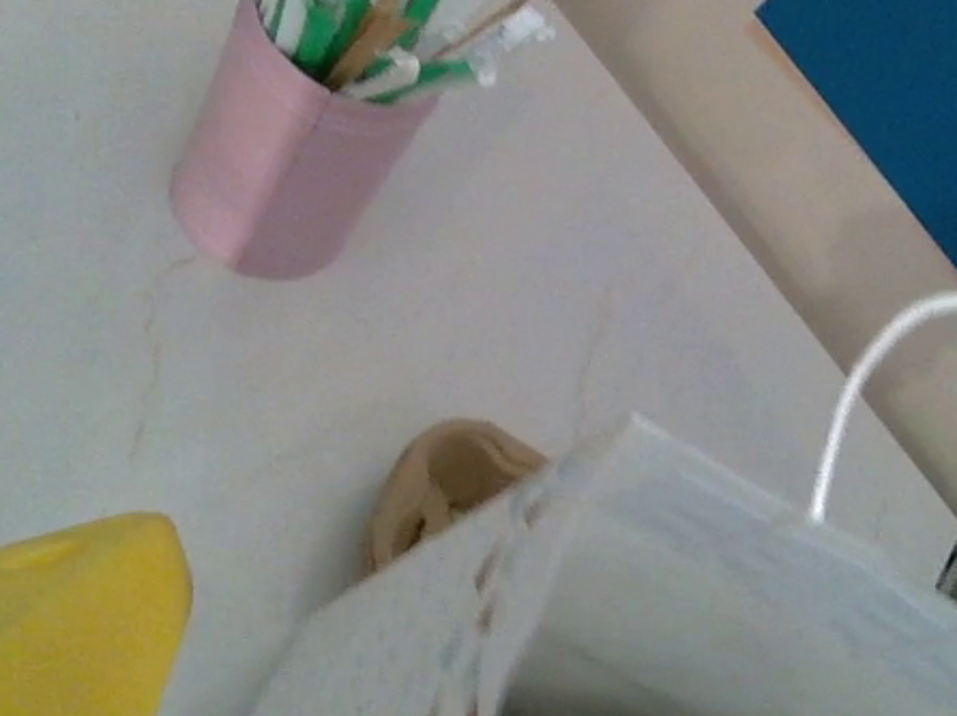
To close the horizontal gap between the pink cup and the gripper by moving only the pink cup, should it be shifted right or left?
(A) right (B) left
(A)

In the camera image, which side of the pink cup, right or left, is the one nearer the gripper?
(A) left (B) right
(B)

